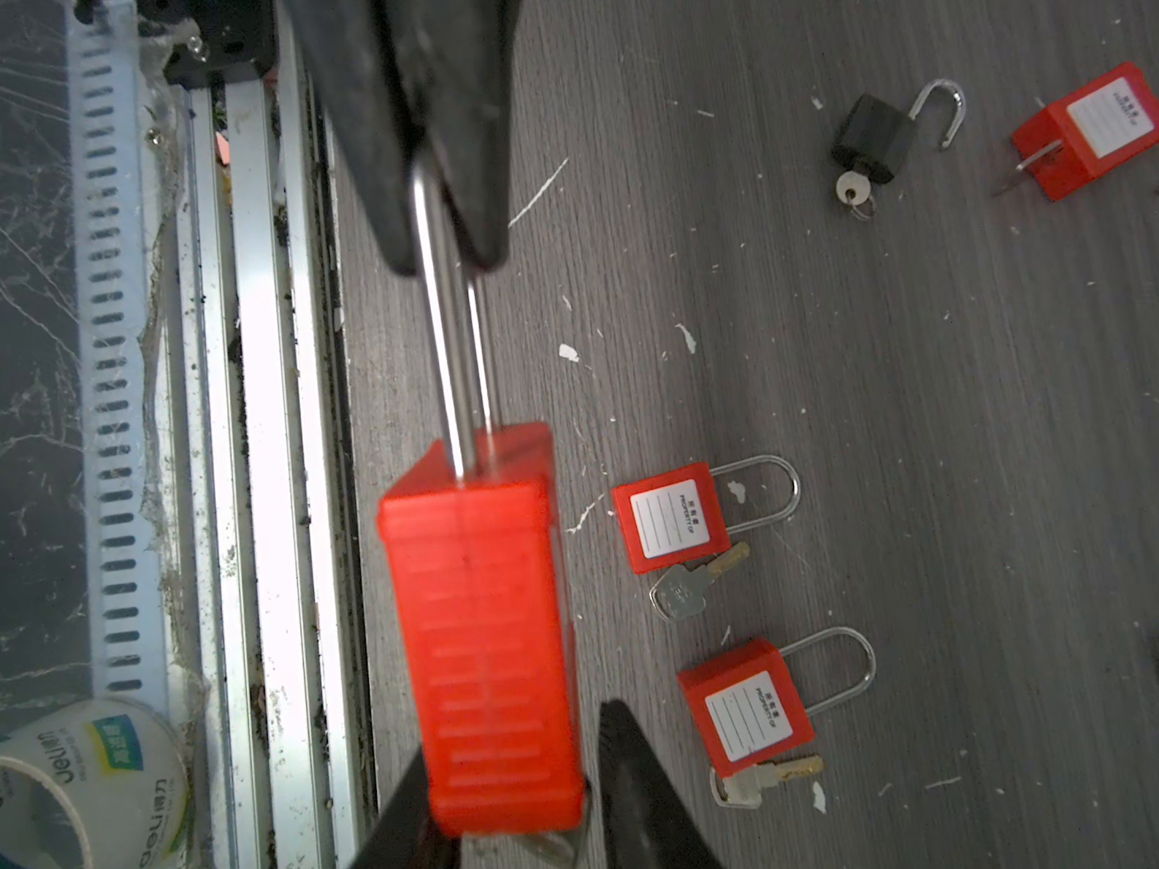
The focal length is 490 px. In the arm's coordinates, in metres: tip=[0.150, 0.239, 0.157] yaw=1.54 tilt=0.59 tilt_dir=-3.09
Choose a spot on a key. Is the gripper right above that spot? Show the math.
Key: pixel (678, 594)
Where the gripper would land: (531, 722)
Error right in the picture ~ 0.063 m
Error up in the picture ~ -0.001 m
Picture right, in the arm's axes = (cos(yaw), sin(yaw)) = (cos(1.54), sin(1.54)) = (0.031, 1.000)
Picture up, in the arm's axes = (-sin(yaw), cos(yaw)) = (-1.000, 0.031)
Move = error right * picture right + error up * picture up = 0.063 * (0.031, 1.000) + (-0.001) * (-1.000, 0.031) = (0.003, 0.063) m
Goal = tip + move = (0.150, 0.239) + (0.003, 0.063) = (0.153, 0.302) m
Length of the move = sqrt(0.003**2 + 0.063**2) = 0.063 m
Lined up (within 0.02 m)? 0.063 >= 0.02, so no
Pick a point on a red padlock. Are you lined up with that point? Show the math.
Red padlock: pixel (740, 691)
Where the gripper would land: (531, 722)
Error right in the picture ~ 0.085 m
Error up in the picture ~ -0.037 m (measured parallel to the ground, though from here the point appears above the landing spot)
Picture right, in the arm's axes = (cos(yaw), sin(yaw)) = (cos(1.54), sin(1.54)) = (0.031, 1.000)
Picture up, in the arm's axes = (-sin(yaw), cos(yaw)) = (-1.000, 0.031)
Move = error right * picture right + error up * picture up = 0.085 * (0.031, 1.000) + (-0.037) * (-1.000, 0.031) = (0.040, 0.084) m
Goal = tip + move = (0.150, 0.239) + (0.040, 0.084) = (0.190, 0.323) m
Length of the move = sqrt(0.040**2 + 0.084**2) = 0.093 m
Lined up (within 0.02 m)? 0.093 >= 0.02, so no
